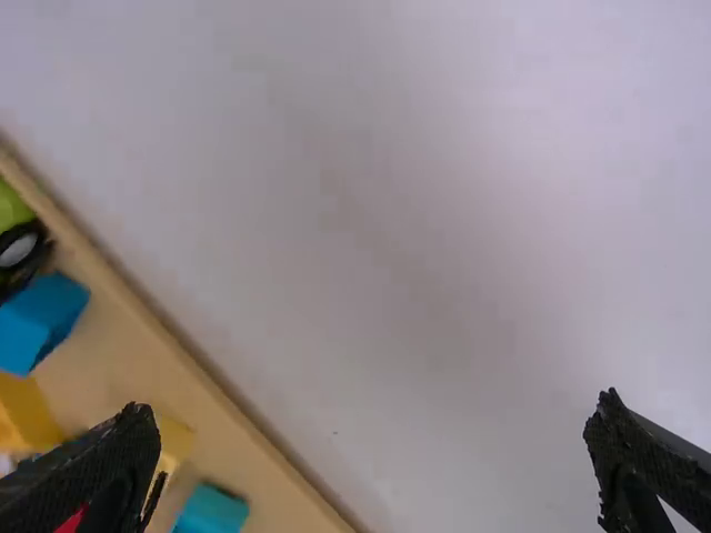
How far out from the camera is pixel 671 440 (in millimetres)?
73

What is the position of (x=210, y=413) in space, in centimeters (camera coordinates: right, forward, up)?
(-7.7, 21.5, -7.1)

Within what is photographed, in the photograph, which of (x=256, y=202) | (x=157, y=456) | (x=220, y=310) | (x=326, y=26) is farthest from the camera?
(x=220, y=310)

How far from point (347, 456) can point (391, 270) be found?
102 mm

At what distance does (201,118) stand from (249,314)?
83 millimetres

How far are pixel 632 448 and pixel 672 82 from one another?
12.0 cm

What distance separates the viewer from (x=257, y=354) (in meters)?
0.200

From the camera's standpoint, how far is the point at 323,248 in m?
0.176

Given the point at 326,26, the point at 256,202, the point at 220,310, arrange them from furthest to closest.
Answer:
1. the point at 220,310
2. the point at 256,202
3. the point at 326,26

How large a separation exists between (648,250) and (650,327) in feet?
0.104

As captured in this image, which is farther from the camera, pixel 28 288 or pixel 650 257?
pixel 28 288

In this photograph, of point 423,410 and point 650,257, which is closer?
point 650,257

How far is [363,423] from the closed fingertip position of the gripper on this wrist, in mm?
116

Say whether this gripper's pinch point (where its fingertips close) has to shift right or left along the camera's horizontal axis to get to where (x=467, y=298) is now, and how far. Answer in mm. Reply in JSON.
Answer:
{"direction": "right", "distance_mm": 40}

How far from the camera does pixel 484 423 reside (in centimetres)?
19.4

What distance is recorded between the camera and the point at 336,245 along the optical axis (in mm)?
175

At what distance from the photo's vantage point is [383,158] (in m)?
0.160

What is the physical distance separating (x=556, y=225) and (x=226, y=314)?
14.2 cm

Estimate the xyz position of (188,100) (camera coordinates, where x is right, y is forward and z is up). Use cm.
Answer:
(-6.7, 16.3, 6.4)

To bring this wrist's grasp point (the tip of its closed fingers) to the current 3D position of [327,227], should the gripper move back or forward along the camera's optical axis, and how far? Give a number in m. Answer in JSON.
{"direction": "forward", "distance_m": 0.078}

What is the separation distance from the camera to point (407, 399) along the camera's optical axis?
0.643ft

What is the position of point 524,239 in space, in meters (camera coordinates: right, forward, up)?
(0.060, 0.162, 0.012)

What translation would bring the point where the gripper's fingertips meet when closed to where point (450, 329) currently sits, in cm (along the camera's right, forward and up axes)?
(3.5, 8.5, 1.0)

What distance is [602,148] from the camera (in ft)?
0.482

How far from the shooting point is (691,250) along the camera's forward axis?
15.4cm

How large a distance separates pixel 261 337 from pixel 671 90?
179mm

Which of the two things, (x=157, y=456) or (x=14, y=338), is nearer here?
(x=157, y=456)
